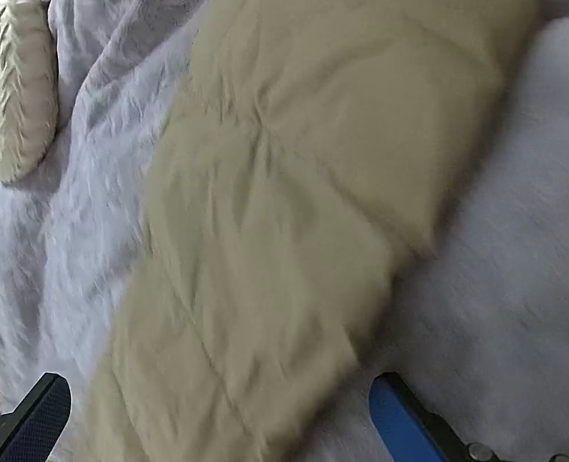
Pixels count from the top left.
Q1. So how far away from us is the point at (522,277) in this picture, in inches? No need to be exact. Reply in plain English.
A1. From where the picture was taken, the point at (522,277) is about 3 in away.

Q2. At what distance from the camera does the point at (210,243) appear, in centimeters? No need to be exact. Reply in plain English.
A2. Along the camera's viewing axis, the point at (210,243) is 14 cm out.

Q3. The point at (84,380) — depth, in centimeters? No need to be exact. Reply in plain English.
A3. Seen from the camera, the point at (84,380) lies at a depth of 32 cm.

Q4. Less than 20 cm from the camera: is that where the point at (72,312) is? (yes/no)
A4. no

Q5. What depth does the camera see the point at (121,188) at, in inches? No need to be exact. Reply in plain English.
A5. The camera is separated from the point at (121,188) by 10 in.

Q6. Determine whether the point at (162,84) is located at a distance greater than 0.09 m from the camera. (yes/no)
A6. yes

